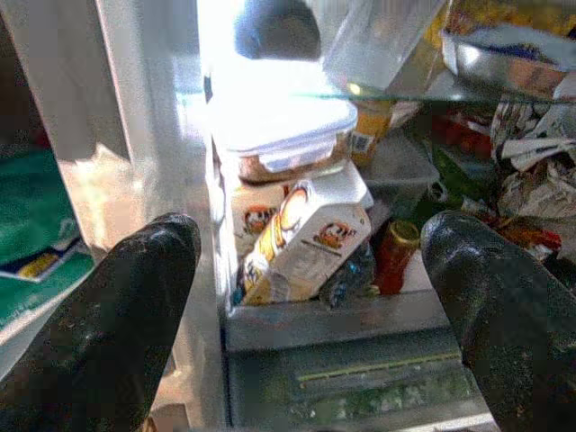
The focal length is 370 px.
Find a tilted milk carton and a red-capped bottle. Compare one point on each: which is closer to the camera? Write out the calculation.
Tilted milk carton: at (302, 238), depth ≈ 36.5 cm
Red-capped bottle: at (392, 252), depth ≈ 42.0 cm
Compare the depths: 36.5 < 42.0
Closer to the camera: tilted milk carton
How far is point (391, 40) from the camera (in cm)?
24.4
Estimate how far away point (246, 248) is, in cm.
46.1
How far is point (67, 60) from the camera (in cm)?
10.2
